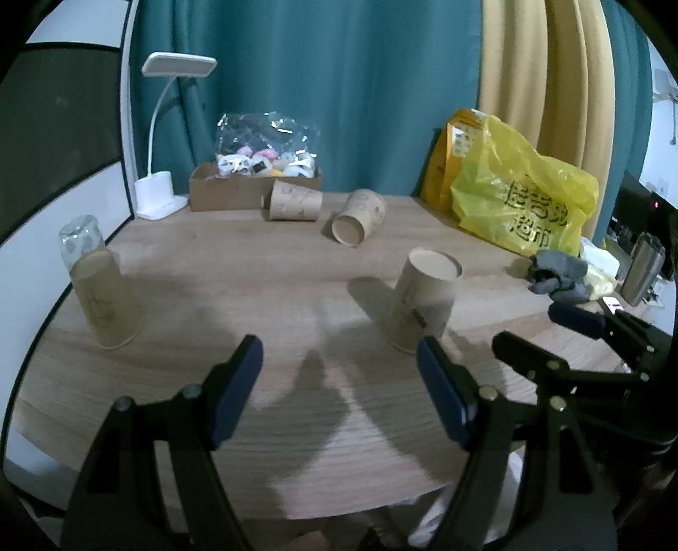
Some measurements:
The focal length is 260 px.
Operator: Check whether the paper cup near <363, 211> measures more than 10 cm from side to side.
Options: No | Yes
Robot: No
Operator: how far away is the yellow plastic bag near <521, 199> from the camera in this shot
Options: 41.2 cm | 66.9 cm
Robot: 41.2 cm
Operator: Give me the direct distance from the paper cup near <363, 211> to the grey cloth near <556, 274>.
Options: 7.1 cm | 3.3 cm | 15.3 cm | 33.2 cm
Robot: 33.2 cm
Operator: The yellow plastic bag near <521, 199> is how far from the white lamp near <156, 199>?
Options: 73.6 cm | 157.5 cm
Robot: 73.6 cm
